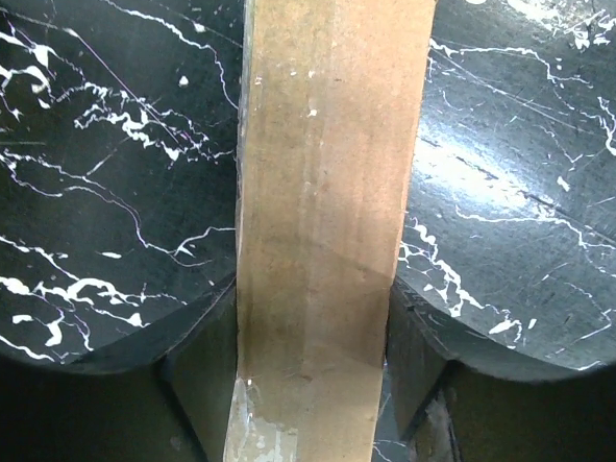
Which one is deeper in the image, the surface at (348, 440) or the surface at (229, 134)?
=> the surface at (229, 134)
Depth to the surface at (85, 135), please.
=> approx. 21.5 centimetres
How far is the surface at (230, 260) from me, looking through this camera?
=> approx. 22.4 centimetres
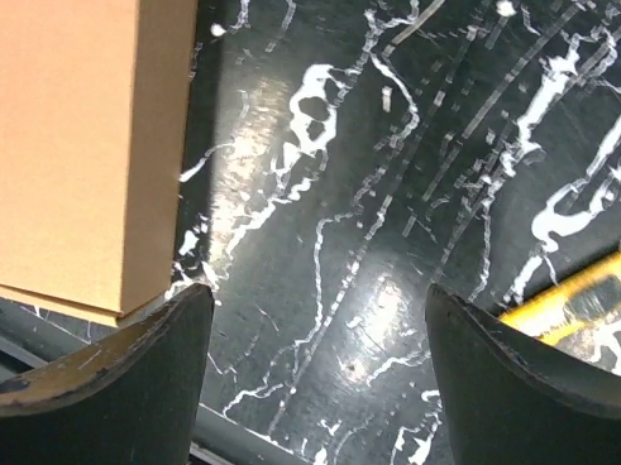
Which one is deeper in the image, the surface at (80, 182) or the surface at (349, 339)?
=> the surface at (349, 339)
Depth to the surface at (1, 264), please.
=> approx. 23.9 centimetres
How far is the surface at (620, 158) from me, looking through this camera?
=> approx. 21.8 centimetres
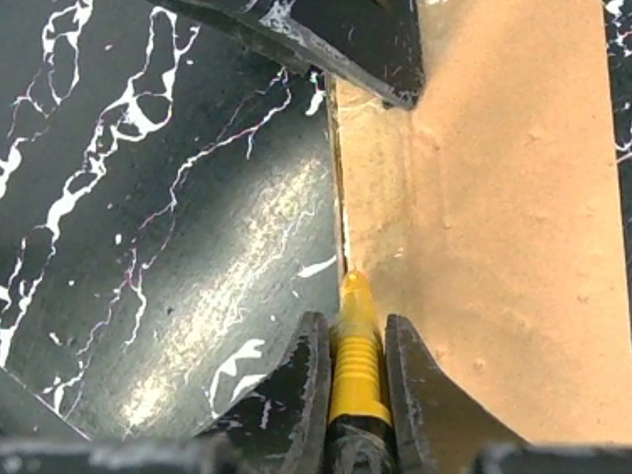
Which one is deeper in the image, the surface at (205, 342) or the surface at (627, 115)?
=> the surface at (205, 342)
Depth to the surface at (498, 308), please.
=> approx. 23.1 centimetres
How far is the surface at (454, 365) from me, looking through this camera?
=> approx. 23.4 centimetres
